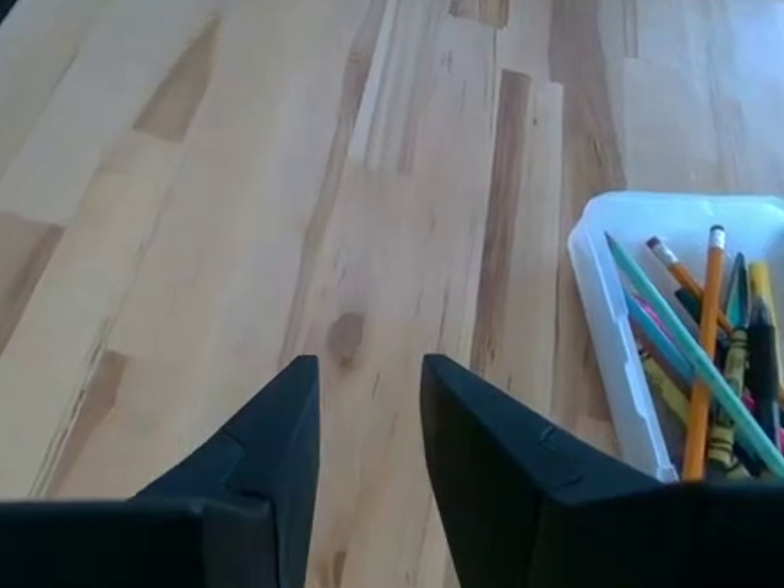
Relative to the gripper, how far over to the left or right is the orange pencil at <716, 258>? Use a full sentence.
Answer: The left/right gap between the gripper fingers and the orange pencil at <716, 258> measures 20.7 cm right.
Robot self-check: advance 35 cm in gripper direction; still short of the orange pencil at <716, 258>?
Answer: no
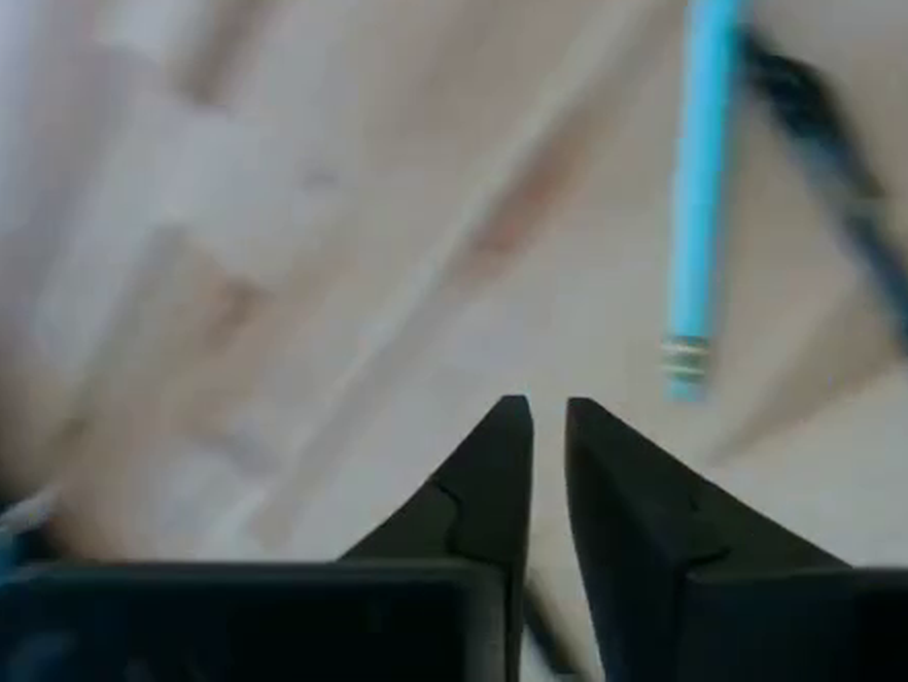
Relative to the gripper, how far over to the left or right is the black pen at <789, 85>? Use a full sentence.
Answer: The left/right gap between the gripper fingers and the black pen at <789, 85> measures 6.4 cm right.
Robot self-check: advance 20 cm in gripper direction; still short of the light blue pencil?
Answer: no
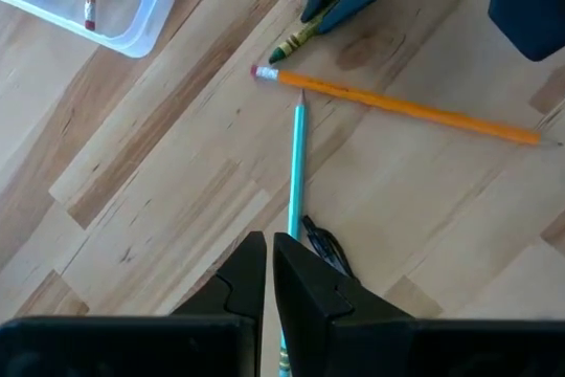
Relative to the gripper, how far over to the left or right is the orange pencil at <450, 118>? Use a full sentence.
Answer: The left/right gap between the gripper fingers and the orange pencil at <450, 118> measures 11.9 cm right.
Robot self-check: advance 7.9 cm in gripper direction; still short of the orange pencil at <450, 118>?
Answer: yes
